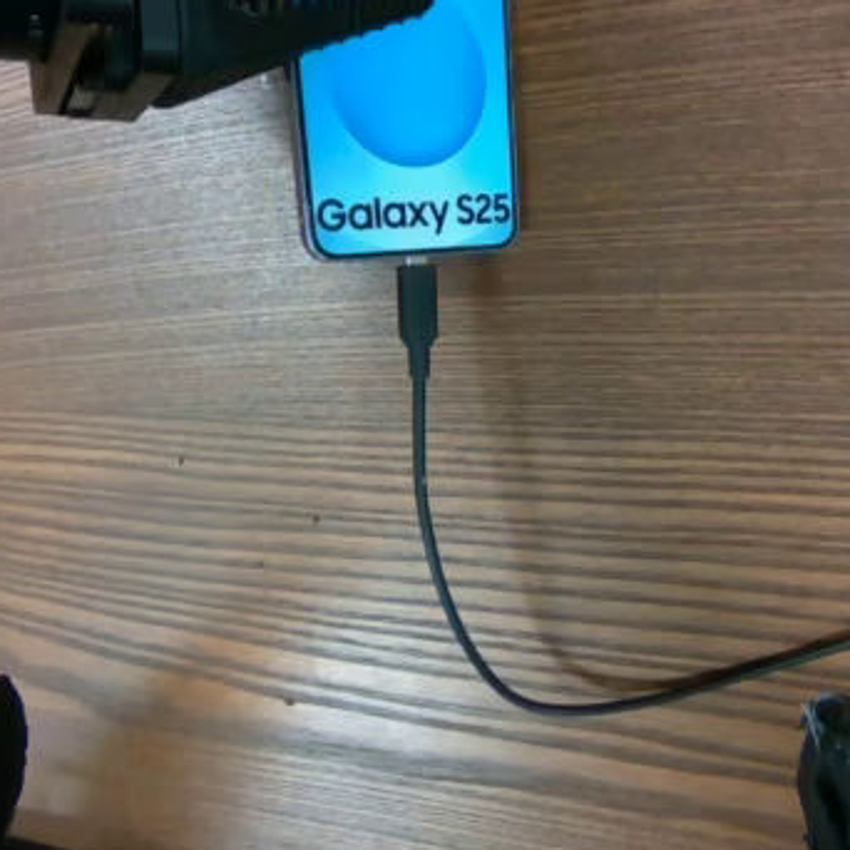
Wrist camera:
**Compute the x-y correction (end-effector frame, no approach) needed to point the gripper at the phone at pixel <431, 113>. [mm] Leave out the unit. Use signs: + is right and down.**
(3, -59)

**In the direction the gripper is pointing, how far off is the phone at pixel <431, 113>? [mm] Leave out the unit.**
172

